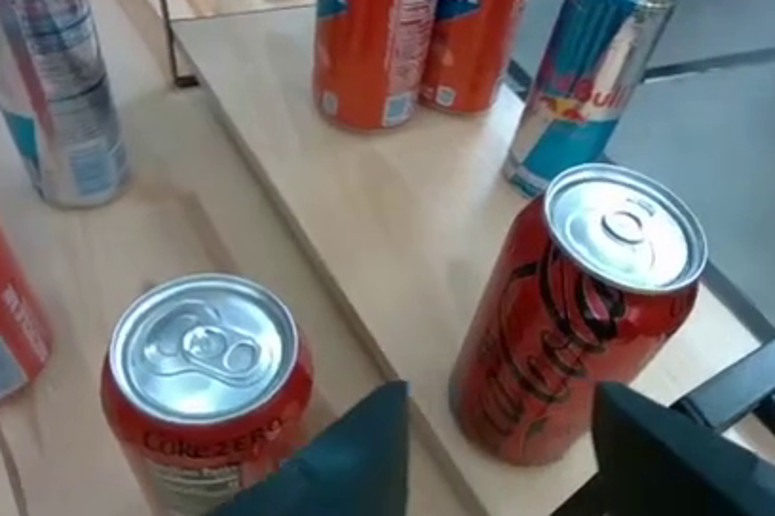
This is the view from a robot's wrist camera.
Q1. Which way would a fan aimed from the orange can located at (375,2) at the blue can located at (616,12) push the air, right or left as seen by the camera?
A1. right

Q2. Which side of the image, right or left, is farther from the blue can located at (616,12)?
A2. left

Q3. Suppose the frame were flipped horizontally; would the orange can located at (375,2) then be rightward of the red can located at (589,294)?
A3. yes

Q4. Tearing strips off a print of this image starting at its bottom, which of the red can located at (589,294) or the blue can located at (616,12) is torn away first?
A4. the red can

